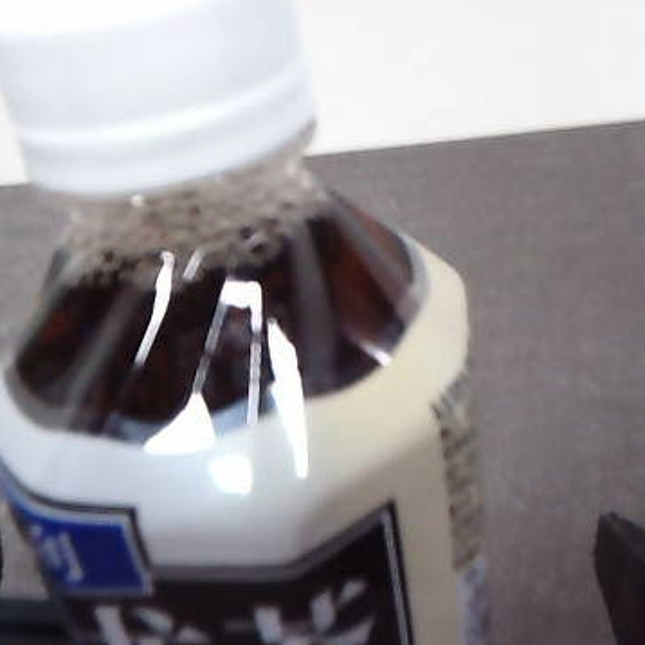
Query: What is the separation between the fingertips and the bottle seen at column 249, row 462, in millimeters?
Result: 44 mm.
